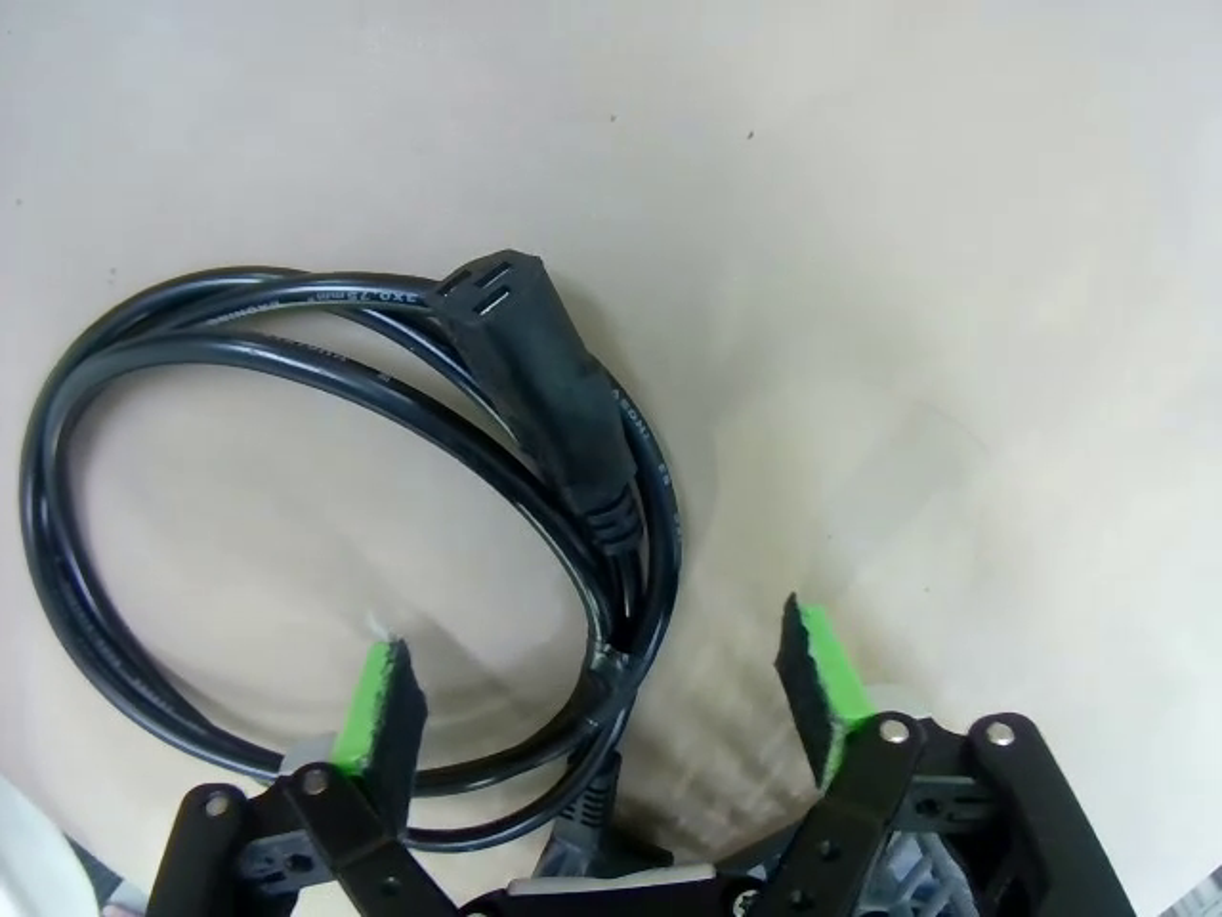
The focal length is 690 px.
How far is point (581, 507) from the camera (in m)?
0.124
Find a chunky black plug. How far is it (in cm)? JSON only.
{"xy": [499, 306], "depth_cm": 9.6}
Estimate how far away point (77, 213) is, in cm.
11.3
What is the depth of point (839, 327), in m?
0.135
